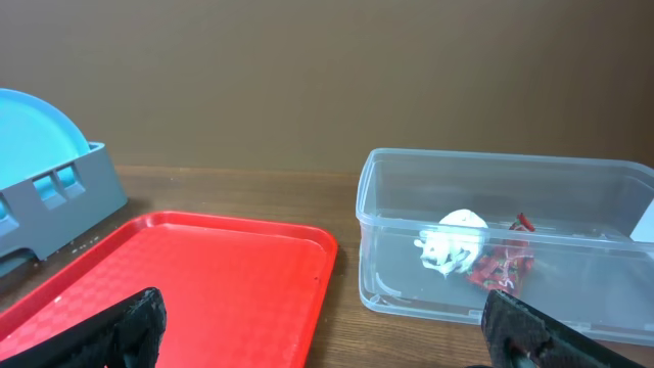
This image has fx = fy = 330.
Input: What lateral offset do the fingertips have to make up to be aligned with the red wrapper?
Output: Estimate: 0.149 m right.
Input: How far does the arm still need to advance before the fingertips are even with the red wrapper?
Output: Approximately 0.156 m.
